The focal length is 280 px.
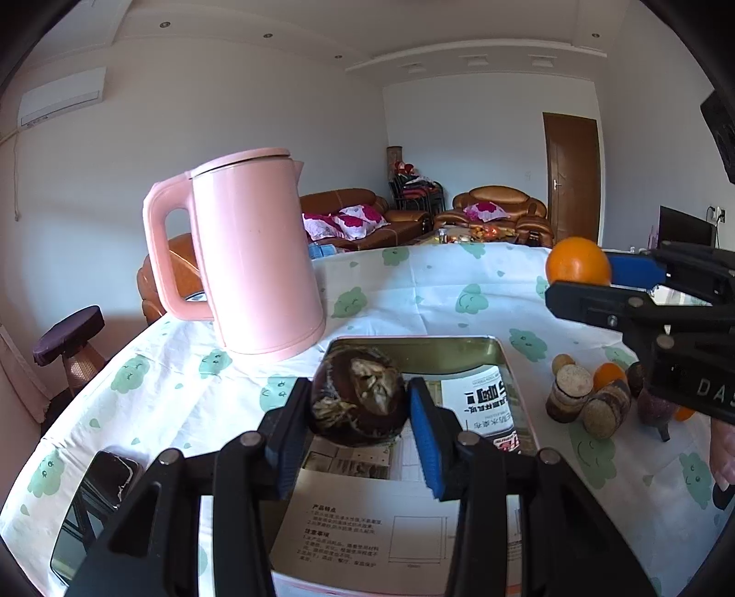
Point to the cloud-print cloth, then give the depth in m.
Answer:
(414, 294), 0.401 m

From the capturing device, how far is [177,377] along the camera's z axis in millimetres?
283

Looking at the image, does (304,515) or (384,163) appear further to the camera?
(384,163)

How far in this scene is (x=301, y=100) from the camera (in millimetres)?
2596

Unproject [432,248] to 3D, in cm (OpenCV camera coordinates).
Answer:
(11.8, -10.7, 44.0)

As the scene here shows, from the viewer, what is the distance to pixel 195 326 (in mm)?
363

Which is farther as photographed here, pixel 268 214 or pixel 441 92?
pixel 441 92

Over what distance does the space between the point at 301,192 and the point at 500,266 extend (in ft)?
9.861

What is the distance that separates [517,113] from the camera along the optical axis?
112.33 inches

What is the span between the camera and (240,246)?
260 mm

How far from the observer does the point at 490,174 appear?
3.523 m

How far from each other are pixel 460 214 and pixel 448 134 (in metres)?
1.585

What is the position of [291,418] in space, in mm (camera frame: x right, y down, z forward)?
(-23, 35, 88)

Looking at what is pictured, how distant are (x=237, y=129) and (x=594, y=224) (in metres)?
4.779

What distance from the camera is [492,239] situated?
1.907 meters

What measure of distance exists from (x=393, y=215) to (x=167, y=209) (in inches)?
136.81

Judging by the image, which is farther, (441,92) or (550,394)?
(441,92)

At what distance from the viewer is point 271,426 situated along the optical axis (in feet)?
0.275
